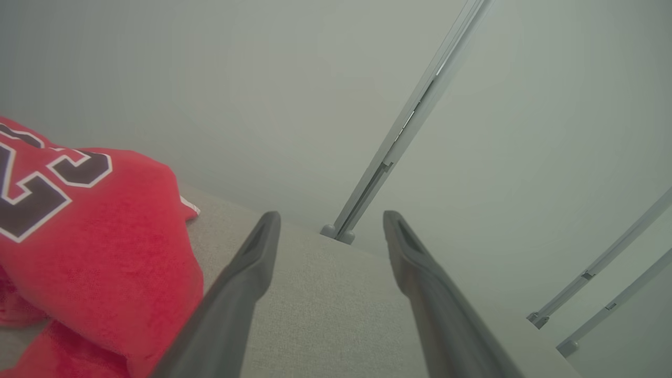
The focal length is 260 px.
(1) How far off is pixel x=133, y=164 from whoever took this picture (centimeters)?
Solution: I'd say 22.5 cm.
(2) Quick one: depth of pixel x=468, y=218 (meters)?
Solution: 0.855 m.
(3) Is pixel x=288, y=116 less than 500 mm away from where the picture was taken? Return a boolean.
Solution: False
